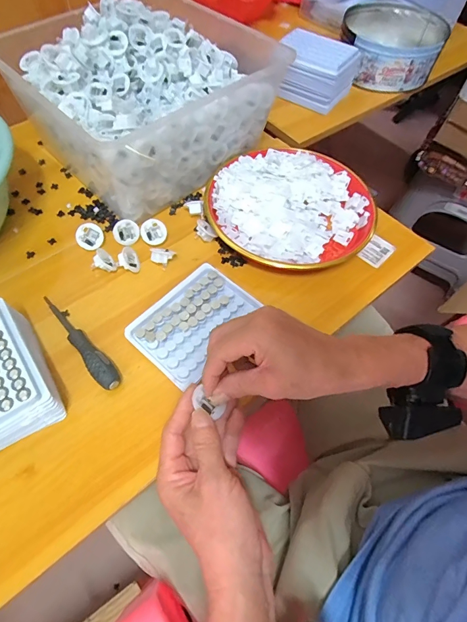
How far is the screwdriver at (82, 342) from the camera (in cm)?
39.8
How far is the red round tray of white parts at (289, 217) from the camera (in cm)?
49.7
